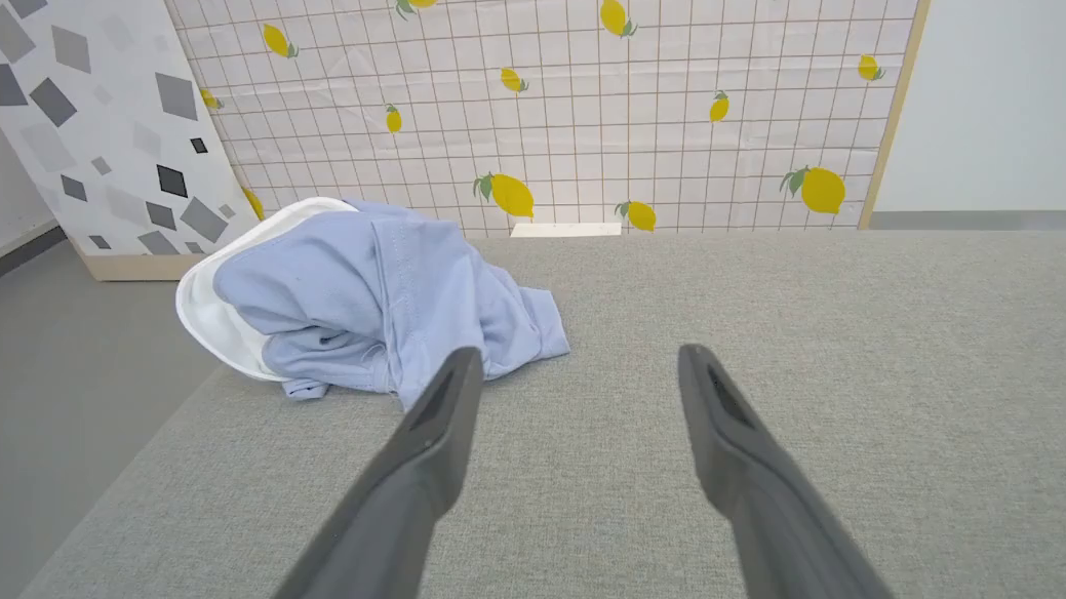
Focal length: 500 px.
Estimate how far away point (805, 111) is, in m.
0.848
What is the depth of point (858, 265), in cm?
40.5
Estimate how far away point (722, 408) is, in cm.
9.0
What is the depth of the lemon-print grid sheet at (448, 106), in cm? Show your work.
Real size ≈ 123.2 cm
Endpoints: (208, 106), (891, 106)
Size in pixels = 891 − 208 = 683 px
Distance = focal length × real size / size in pixels = 500 × 123.2 / 683 = 90.2 cm
